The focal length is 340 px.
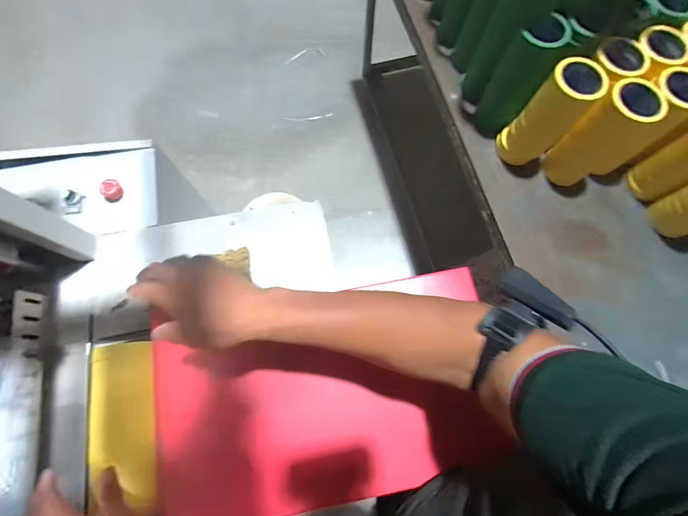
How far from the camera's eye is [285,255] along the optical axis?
0.649m

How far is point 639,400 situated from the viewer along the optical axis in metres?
0.200

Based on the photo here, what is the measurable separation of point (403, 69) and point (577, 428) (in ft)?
5.494

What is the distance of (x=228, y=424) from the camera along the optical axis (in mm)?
425

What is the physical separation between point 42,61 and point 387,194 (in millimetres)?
1836

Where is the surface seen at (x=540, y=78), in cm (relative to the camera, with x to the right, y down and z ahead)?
(38.8, -35.4, 67.5)

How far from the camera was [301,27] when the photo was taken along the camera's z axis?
1.888 metres

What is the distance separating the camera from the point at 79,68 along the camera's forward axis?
1718 mm

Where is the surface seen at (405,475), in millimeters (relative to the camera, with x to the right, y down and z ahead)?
(75, 265, 415)

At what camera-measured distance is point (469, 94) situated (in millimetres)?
907

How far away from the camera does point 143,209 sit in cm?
68.6

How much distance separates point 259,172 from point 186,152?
1.282 feet

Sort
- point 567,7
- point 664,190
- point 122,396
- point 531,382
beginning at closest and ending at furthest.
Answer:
point 531,382, point 122,396, point 567,7, point 664,190

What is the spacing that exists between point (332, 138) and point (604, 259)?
3.992 feet

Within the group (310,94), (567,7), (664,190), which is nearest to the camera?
(567,7)

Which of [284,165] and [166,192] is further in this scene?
[284,165]

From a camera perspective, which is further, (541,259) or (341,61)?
(341,61)

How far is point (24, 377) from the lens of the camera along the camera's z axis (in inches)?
20.66

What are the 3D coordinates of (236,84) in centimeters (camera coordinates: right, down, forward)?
(-57.6, -92.5, 181.4)

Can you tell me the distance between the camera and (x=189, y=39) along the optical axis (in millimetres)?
1945

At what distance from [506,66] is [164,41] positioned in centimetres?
198.0

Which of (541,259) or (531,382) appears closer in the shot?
(531,382)

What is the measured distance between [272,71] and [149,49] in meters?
0.718
